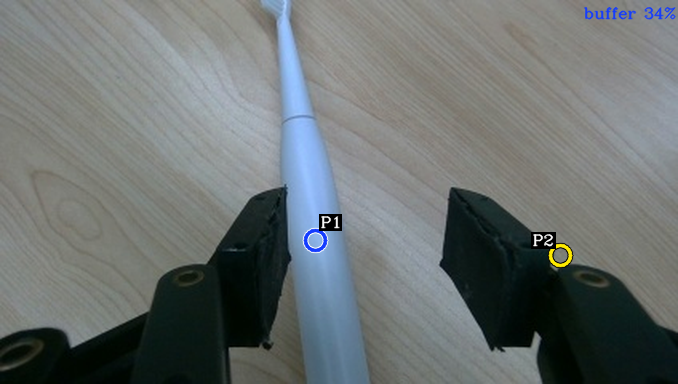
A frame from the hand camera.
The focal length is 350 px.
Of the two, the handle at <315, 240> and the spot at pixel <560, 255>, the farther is the spot at pixel <560, 255>.
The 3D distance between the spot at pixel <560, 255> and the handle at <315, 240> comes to 124 mm.
